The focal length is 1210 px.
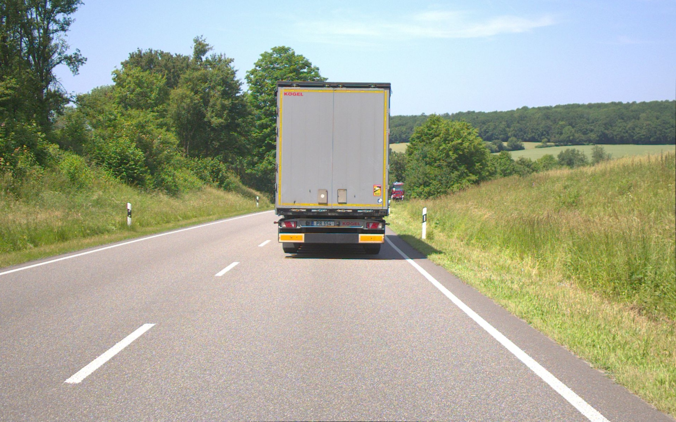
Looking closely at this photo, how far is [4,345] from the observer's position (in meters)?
11.6

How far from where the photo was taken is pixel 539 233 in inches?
1025

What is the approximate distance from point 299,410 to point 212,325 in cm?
538

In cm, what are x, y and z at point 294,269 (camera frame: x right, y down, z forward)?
(-80, 121, 2337)

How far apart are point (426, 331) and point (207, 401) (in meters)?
4.82

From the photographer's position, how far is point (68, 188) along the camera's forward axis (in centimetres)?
5033

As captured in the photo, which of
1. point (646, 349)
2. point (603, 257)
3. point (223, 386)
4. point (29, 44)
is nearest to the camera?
point (223, 386)

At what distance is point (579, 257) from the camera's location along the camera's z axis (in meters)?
21.6

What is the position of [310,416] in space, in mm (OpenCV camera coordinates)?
(-174, 1409, 8163)

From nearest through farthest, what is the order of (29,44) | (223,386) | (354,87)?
(223,386)
(354,87)
(29,44)

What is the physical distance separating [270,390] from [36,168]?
3904cm

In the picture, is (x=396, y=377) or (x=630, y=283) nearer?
(x=396, y=377)

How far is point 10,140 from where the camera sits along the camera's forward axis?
1797 inches

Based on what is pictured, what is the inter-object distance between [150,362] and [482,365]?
116 inches

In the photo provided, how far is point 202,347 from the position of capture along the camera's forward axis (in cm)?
1156

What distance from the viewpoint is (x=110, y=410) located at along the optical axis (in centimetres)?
829

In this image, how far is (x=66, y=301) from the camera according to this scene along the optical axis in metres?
16.2

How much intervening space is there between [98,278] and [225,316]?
611 cm

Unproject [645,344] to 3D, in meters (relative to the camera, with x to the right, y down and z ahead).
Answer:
(3.07, 1.36, 11.93)

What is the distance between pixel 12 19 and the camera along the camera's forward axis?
63241 millimetres

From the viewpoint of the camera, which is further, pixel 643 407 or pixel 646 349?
pixel 646 349

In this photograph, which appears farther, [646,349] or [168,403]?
[646,349]

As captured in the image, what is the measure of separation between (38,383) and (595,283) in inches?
447
